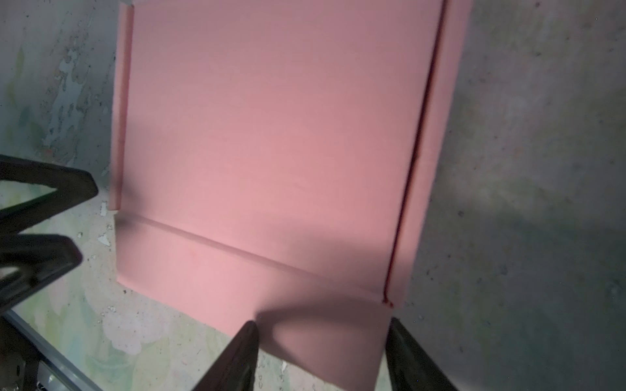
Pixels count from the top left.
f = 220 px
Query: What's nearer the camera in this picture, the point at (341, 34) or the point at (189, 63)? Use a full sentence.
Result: Checking the point at (341, 34) against the point at (189, 63), the one with less depth is the point at (341, 34).
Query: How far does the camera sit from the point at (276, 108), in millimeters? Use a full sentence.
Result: The point at (276, 108) has a depth from the camera of 84 millimeters.
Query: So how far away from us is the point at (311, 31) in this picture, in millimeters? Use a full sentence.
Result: The camera's distance to the point at (311, 31) comes out to 78 millimeters.
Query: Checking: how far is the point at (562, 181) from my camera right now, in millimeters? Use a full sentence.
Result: From where the picture was taken, the point at (562, 181) is about 92 millimeters away.
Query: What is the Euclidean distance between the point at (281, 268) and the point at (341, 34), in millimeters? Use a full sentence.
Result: In the real scene, the point at (281, 268) and the point at (341, 34) are separated by 82 millimeters, point to point.
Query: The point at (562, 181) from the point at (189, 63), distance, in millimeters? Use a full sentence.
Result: The real-world distance between the point at (562, 181) and the point at (189, 63) is approximately 165 millimeters.
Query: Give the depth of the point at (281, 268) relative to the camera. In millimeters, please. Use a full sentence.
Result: The distance between the lens and the point at (281, 268) is 88 millimeters.
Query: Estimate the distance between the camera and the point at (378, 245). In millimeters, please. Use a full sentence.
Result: The point at (378, 245) appears at a camera distance of 76 millimeters.
